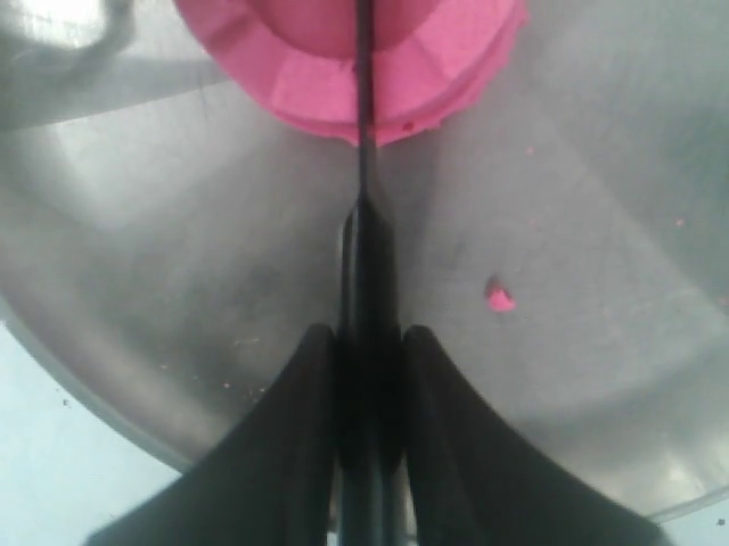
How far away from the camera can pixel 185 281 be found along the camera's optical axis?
14.3 cm

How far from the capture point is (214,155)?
0.454 ft

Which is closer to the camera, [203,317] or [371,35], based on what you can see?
[371,35]

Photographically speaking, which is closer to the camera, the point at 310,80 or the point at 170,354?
the point at 310,80

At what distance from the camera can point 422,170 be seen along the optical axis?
13.4cm

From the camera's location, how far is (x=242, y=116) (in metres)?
0.136

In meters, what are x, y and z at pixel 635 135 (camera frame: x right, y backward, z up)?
(0.062, -0.129, 0.025)

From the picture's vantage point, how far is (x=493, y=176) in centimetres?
13.3

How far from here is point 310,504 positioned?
63 mm

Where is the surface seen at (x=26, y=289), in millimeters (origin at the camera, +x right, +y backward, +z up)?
(-81, -137, -10)

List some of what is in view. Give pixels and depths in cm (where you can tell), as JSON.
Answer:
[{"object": "black knife", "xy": [366, 171]}, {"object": "steel plate", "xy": [591, 228], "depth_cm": 13.4}, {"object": "pink dough", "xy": [343, 58], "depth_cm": 10.5}]

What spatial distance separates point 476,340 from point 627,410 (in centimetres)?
4.1

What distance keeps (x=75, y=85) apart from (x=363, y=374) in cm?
9.8

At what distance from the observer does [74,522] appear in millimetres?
168

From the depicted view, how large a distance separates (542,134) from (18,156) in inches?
4.83

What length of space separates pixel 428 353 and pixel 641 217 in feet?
0.219

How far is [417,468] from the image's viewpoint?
7.1 centimetres

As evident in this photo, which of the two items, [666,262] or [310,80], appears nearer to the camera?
[310,80]
